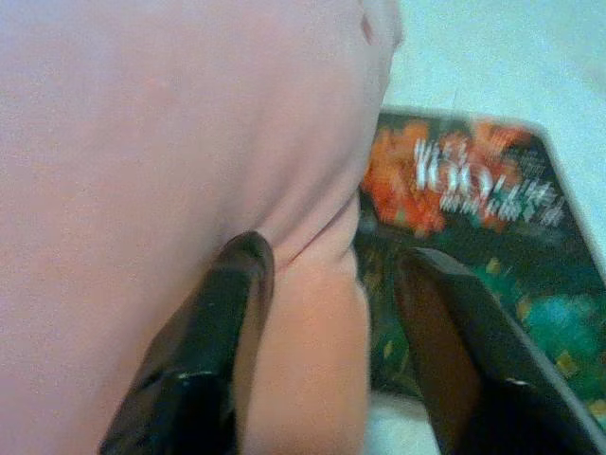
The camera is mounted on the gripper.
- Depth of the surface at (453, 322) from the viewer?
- 67 mm
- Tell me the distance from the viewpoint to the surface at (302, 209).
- 122 mm
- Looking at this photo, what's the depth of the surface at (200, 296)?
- 70 mm
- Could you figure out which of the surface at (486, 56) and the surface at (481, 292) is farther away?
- The surface at (486, 56)
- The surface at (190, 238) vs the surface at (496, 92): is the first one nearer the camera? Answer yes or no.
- Yes
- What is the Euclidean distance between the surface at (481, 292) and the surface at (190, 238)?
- 64 mm
